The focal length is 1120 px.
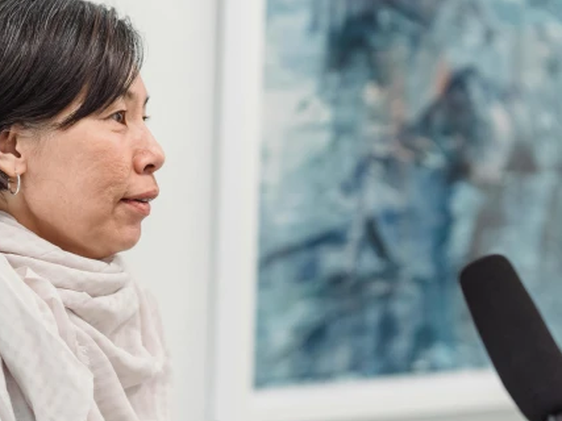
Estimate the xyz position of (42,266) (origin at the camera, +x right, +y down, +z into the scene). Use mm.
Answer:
(-251, 59, 1169)

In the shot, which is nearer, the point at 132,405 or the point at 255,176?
the point at 132,405

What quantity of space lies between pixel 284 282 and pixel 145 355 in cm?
56

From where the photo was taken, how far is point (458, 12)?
193 cm

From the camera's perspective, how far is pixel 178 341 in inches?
69.8

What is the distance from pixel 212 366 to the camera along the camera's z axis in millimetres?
1789

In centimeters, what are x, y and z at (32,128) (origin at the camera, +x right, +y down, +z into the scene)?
(-27, -9, 121)

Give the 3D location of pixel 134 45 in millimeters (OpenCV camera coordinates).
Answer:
(-166, -188, 1272)

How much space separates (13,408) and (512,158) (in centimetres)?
116

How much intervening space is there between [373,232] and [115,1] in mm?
579

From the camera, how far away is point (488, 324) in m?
1.18

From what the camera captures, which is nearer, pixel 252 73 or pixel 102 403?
pixel 102 403

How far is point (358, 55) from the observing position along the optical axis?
1859 millimetres

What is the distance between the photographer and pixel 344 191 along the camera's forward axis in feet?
6.12

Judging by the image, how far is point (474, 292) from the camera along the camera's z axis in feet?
3.99

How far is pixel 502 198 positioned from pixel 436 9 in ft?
1.17

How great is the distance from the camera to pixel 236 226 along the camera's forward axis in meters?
1.76

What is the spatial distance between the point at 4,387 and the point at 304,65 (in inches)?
35.4

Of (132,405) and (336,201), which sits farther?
(336,201)

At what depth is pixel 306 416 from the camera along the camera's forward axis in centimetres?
183

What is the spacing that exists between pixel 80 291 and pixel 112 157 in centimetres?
16
